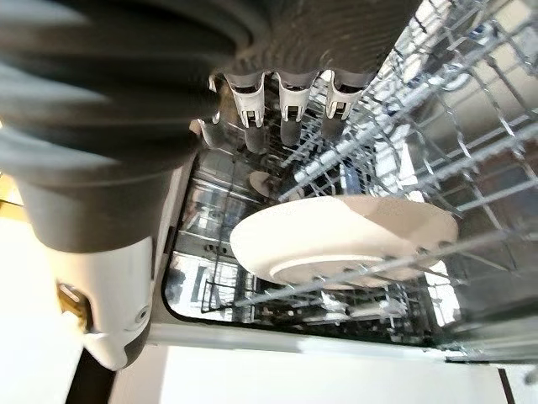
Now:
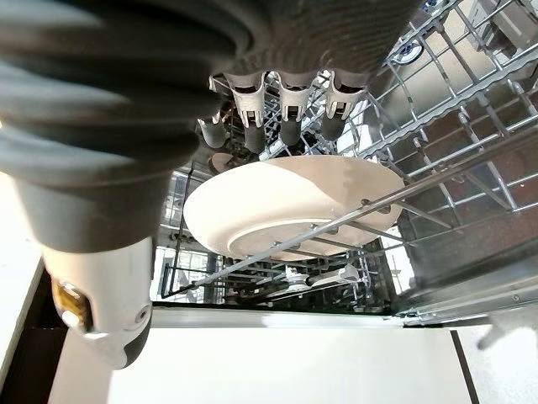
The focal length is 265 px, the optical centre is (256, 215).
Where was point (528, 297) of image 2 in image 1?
out of view
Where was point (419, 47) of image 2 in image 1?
[466, 74]
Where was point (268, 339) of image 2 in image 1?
[304, 365]
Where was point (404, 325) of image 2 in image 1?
[447, 359]
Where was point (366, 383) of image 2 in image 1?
out of view
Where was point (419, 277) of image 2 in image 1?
[464, 309]
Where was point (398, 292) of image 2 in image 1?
[441, 324]
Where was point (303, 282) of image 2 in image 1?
[343, 311]
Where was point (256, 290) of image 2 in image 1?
[291, 312]
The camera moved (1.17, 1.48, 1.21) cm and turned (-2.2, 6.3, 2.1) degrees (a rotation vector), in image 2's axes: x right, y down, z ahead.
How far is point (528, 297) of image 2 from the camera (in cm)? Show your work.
In image 1: out of view, so can't triangulate
Estimated depth: about 26.9 cm
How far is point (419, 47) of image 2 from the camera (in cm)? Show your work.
In image 1: (466, 74)
Lens distortion: small
With the camera's turn undone = (466, 74) rotated by (2.2, -6.3, -2.1) degrees = (421, 65)
Shift in y = 65 - 47 = 18 px
Pixels from centre = 65 - 215 = -150 px
Depth = (focal length * move down - pixels from centre * move ahead) / shift = (265 * 1.48 - (-150) * 1.21) / 18 = (392.2 - (-181.5)) / 18 = 573.7 / 18 = 31.9 cm
